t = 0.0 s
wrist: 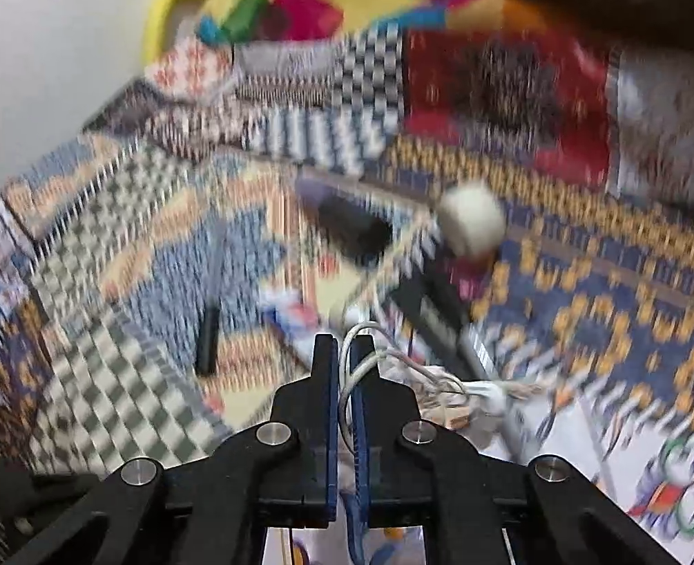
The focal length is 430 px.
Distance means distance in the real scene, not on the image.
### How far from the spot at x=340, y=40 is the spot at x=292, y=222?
28.9 cm

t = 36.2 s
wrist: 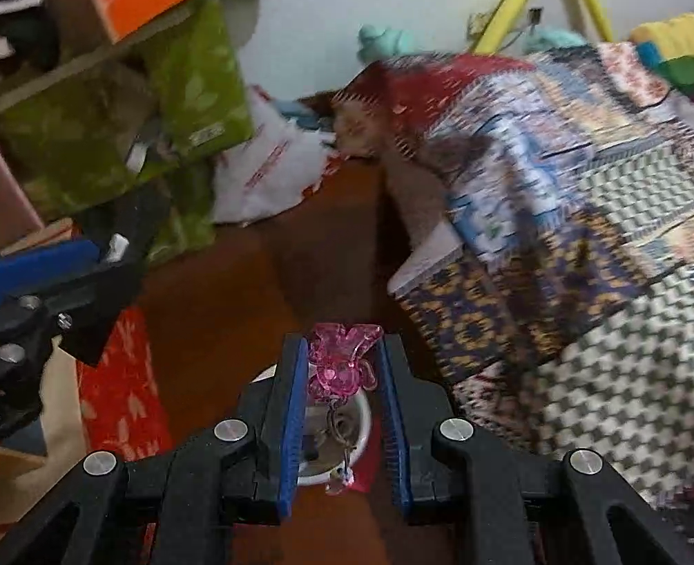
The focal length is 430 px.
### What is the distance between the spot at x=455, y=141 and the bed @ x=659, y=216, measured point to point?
25.8 cm

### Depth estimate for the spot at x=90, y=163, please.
58.0 cm

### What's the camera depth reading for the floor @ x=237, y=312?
87.2 cm

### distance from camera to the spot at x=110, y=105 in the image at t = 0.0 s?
57.7 cm

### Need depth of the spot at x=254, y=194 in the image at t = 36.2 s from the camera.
95.0 cm

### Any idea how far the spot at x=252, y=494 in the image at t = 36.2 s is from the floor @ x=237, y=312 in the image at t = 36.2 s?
83.3 cm

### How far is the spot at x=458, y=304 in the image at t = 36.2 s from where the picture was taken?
44.9 cm

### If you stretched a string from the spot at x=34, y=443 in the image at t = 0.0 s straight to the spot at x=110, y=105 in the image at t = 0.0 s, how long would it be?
54.2 cm

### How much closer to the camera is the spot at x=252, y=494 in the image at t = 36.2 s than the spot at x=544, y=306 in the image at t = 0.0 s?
13.3 cm

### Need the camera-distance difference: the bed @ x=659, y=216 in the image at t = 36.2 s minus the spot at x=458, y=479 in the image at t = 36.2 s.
31.5 cm

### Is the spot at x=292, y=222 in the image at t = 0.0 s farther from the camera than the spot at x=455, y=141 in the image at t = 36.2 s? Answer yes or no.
No

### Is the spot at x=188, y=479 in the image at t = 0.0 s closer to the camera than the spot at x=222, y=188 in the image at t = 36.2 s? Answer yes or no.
Yes

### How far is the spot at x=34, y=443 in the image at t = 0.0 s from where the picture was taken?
27.0 cm

